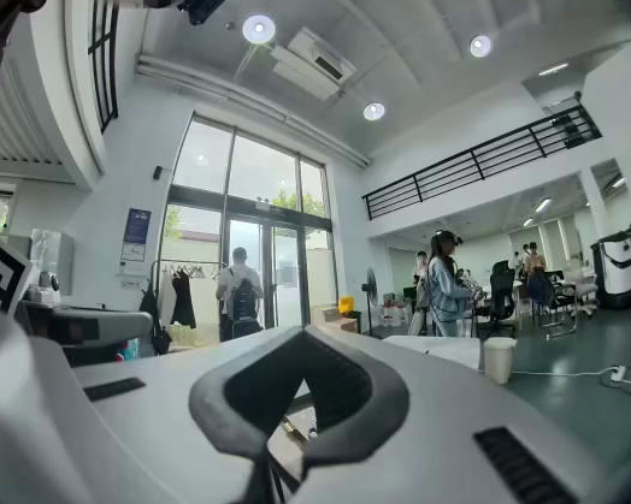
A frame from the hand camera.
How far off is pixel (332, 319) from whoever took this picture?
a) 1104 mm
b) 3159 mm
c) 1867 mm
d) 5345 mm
b
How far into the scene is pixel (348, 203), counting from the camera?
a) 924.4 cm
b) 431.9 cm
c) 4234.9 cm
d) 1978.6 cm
b
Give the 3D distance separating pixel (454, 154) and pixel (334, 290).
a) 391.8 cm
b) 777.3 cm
a
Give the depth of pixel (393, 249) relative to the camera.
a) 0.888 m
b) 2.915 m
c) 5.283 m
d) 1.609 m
c
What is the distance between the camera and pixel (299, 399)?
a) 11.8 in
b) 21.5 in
b
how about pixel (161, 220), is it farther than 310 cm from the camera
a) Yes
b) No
b
